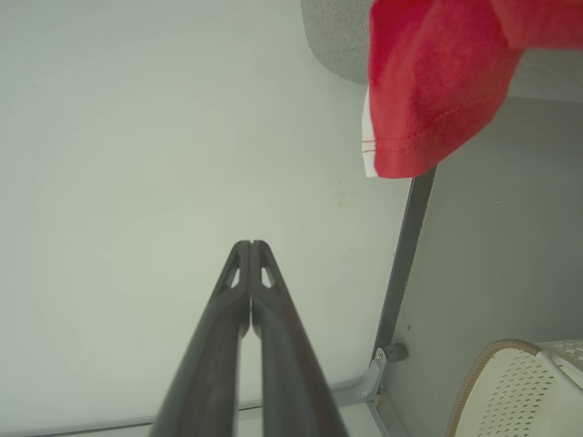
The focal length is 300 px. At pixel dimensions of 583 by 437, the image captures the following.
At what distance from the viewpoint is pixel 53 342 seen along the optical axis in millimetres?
613

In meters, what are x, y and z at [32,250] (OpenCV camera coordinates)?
(-0.501, 0.059, 0.516)

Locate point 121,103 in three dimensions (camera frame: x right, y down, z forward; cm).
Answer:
(-27.9, -19.0, 47.2)

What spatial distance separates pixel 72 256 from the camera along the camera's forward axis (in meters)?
0.545

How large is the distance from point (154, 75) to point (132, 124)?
0.286 ft

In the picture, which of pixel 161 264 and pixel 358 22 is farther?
pixel 161 264

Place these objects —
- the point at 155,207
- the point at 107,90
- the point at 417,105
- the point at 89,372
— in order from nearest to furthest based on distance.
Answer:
the point at 417,105 → the point at 107,90 → the point at 155,207 → the point at 89,372

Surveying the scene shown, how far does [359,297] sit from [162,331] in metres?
0.517

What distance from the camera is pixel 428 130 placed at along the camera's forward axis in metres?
0.120

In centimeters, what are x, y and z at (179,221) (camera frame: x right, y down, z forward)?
(-22.8, 0.6, 58.6)

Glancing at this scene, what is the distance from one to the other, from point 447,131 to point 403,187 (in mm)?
586

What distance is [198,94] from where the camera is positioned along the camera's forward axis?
503 millimetres

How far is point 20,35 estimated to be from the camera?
0.391m

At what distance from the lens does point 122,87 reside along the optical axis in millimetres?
465

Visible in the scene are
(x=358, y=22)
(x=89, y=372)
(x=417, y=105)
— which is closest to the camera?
(x=417, y=105)

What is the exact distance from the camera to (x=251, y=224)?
0.632 meters

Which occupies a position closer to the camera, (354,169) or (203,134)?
(203,134)

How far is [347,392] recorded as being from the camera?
909mm

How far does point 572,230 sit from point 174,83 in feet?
2.087

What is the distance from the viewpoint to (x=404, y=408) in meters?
0.845

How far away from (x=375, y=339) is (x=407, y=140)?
885 millimetres

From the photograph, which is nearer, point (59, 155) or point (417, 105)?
point (417, 105)

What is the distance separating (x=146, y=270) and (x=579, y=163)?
75.0cm
